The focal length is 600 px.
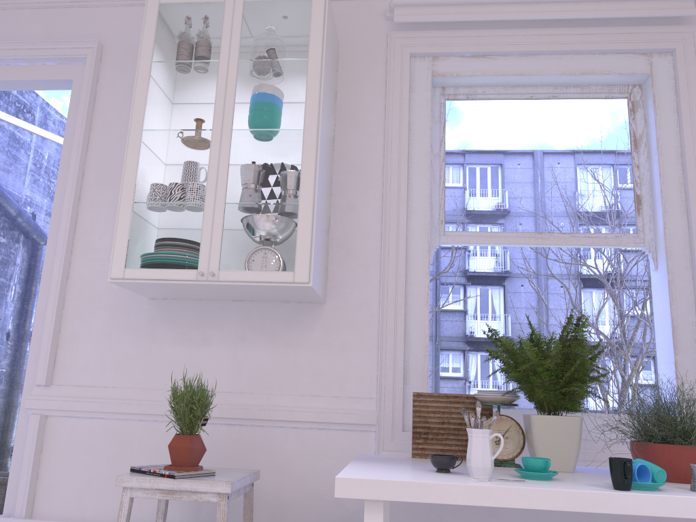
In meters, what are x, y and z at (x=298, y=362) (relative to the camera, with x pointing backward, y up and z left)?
(-2.64, -0.44, 0.22)

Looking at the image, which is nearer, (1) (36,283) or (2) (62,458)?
(2) (62,458)

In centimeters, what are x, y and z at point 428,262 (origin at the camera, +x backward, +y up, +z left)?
(-272, 0, -36)

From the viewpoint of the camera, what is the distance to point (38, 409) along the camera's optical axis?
8.81 ft

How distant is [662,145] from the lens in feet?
9.00

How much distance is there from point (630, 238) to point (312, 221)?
1484 millimetres

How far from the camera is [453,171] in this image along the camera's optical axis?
293 cm

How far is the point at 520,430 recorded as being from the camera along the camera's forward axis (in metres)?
2.06

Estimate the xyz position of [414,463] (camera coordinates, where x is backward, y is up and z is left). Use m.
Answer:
(-2.01, -0.67, -0.22)

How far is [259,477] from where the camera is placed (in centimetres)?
235

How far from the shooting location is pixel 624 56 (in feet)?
9.40

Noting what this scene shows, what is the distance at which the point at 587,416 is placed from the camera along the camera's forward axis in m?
2.51

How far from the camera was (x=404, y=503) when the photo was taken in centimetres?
246

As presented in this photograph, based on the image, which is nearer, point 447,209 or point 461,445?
point 461,445

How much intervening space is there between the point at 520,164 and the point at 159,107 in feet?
5.50

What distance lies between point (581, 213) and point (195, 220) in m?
1.75

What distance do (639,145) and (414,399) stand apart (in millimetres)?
1666

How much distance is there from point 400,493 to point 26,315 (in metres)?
3.05

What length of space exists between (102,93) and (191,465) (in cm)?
195

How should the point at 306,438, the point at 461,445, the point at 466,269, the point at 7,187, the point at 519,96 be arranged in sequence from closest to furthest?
the point at 461,445
the point at 306,438
the point at 519,96
the point at 7,187
the point at 466,269

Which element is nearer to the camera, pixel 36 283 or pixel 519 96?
pixel 519 96

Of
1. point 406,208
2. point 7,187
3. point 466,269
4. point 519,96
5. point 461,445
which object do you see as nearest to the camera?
point 461,445

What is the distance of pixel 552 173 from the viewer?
2.88m
